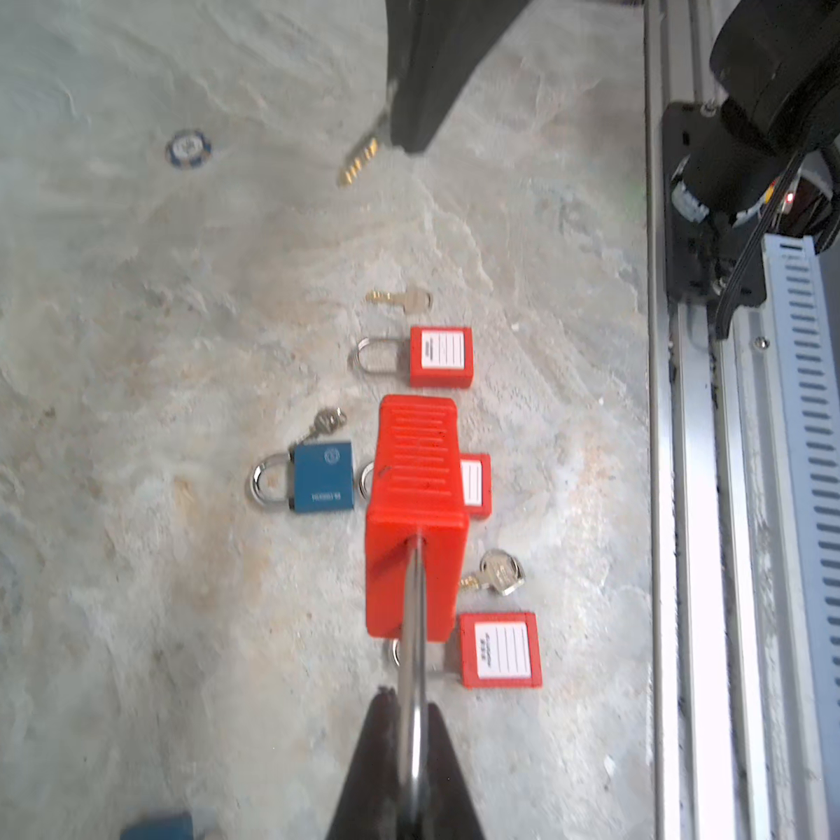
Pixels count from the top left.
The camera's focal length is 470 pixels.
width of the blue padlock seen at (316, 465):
4 cm
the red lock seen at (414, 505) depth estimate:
9 cm
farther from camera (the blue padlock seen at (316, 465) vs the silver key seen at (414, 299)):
The silver key
